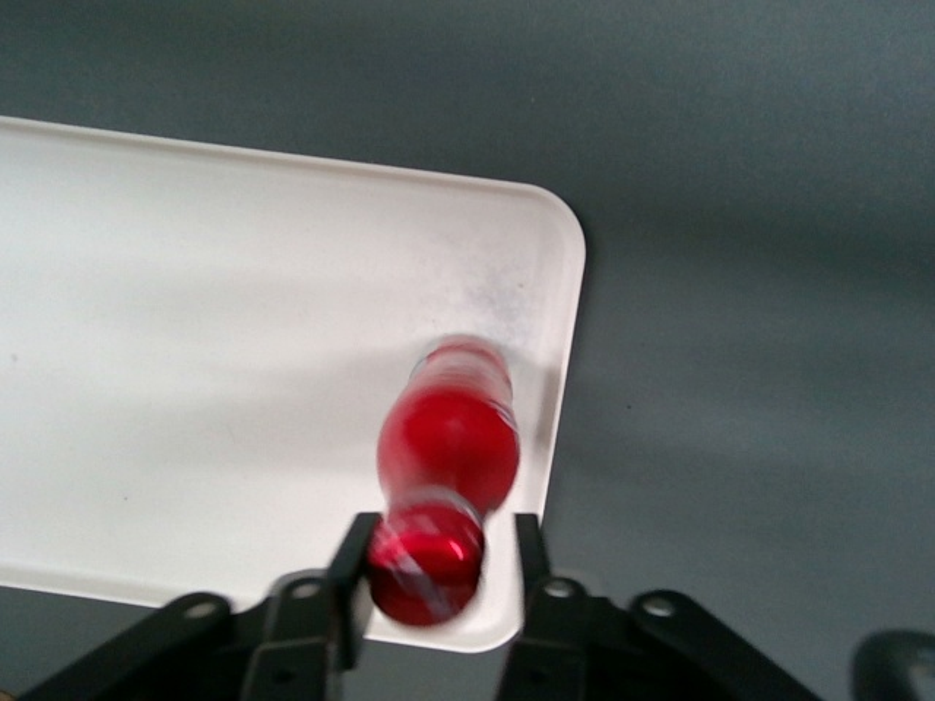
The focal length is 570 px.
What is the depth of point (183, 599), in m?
0.11
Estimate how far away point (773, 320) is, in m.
0.30
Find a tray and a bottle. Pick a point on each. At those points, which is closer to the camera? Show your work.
Tray: at (222, 313), depth ≈ 30.8 cm
Bottle: at (449, 438), depth ≈ 17.6 cm
Compare the depths: 17.6 < 30.8
Answer: bottle
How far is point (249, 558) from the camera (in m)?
0.33
